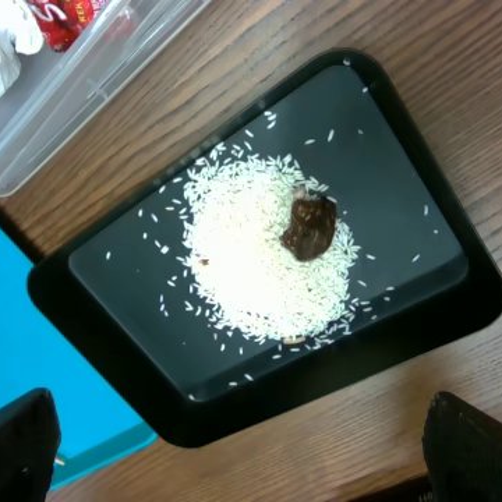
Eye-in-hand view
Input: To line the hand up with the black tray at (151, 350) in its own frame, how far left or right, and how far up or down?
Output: It's 7.3 centimeters left and 15.9 centimeters down.
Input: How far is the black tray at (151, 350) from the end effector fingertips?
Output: Estimated at 29.1 centimeters.
